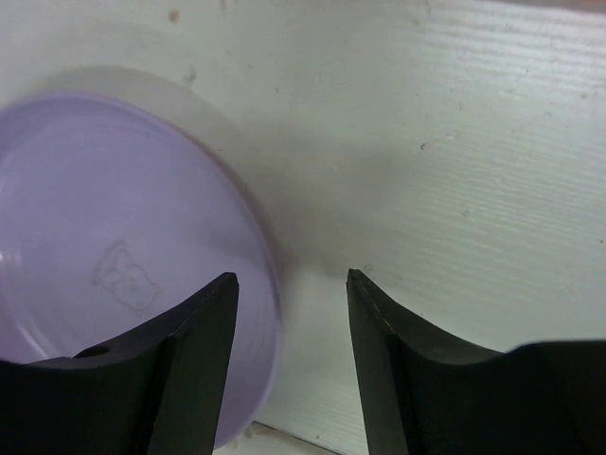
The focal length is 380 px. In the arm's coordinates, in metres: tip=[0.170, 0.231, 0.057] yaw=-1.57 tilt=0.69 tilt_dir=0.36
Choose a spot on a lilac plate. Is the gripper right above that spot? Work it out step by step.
Lilac plate: at (120, 217)
Where the gripper would land: (313, 255)
Offset right in the image ≈ -0.107 m
Offset up in the image ≈ 0.014 m
Image right, in the arm's axes = (cos(yaw), sin(yaw)) = (cos(-1.57), sin(-1.57)) = (0.001, -1.000)
Image up, in the arm's axes = (-sin(yaw), cos(yaw)) = (1.000, 0.001)
Move = offset right · image right + offset up · image up = -0.107 · (0.001, -1.000) + 0.014 · (1.000, 0.001) = (0.014, 0.107) m
New position = tip + move = (0.170, 0.231) + (0.014, 0.107) = (0.184, 0.338) m
Length of the move = √(0.014² + 0.107²) = 0.108 m
Lined up (within 0.02 m)? 0.108 ≥ 0.02, so no
